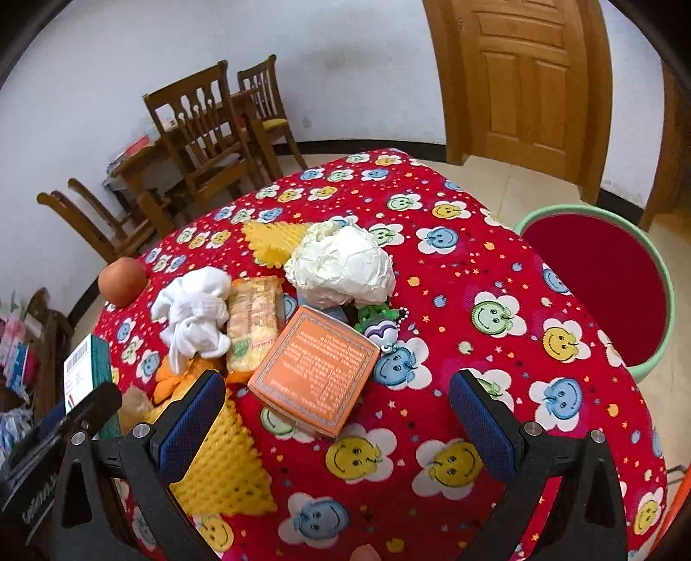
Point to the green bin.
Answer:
(661, 276)

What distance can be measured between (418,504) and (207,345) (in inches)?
5.95

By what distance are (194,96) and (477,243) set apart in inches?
46.21

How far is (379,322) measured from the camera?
0.521ft

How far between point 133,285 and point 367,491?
1.197 feet

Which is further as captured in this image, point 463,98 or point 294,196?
point 463,98

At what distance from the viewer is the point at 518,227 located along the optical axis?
24.8 cm

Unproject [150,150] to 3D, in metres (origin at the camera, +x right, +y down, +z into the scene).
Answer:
(-0.781, -0.598, 0.775)

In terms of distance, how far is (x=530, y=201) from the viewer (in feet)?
3.452

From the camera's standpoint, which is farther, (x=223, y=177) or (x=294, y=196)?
(x=223, y=177)

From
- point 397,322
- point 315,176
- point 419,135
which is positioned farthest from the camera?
point 419,135

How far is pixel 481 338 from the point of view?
14.8cm

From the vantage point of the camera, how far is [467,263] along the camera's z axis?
0.186 m

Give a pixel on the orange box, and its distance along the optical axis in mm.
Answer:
(312, 368), 112 mm

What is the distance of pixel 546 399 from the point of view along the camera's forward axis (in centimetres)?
10.9

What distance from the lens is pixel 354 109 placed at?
4.939 ft

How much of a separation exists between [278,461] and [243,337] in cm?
8.4

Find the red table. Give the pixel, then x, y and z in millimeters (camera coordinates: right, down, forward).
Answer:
(453, 268), at (85, -20, 187)

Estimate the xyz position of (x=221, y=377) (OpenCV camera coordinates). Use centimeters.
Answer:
(-5.1, 3.6, 10.4)

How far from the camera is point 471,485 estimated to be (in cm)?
9.6
